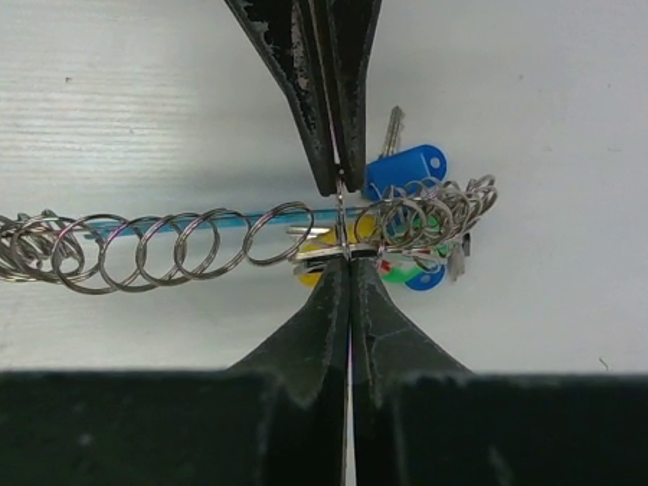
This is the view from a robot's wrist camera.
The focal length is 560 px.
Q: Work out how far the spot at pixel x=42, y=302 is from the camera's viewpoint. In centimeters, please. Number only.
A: 25.8
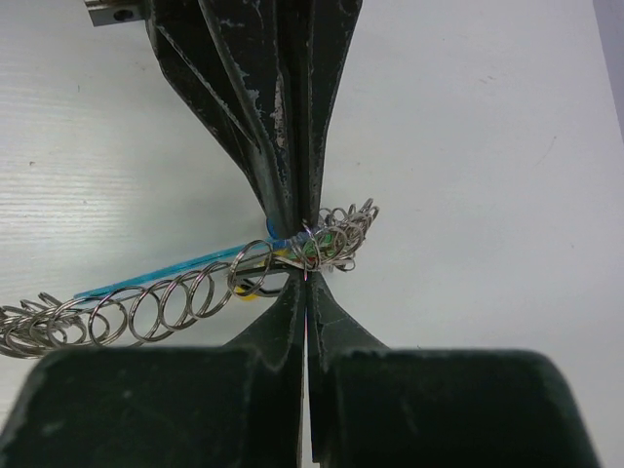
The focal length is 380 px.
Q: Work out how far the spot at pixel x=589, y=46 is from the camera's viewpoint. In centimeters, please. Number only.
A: 51.2
